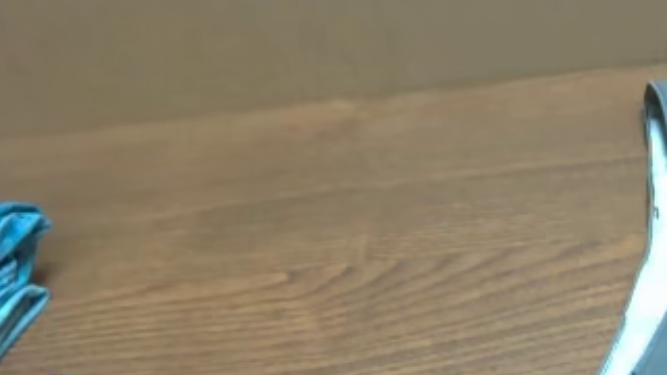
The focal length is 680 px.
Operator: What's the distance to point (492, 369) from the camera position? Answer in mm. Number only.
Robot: 315
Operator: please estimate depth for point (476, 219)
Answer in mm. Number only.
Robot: 422
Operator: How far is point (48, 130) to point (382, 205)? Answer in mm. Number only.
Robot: 365
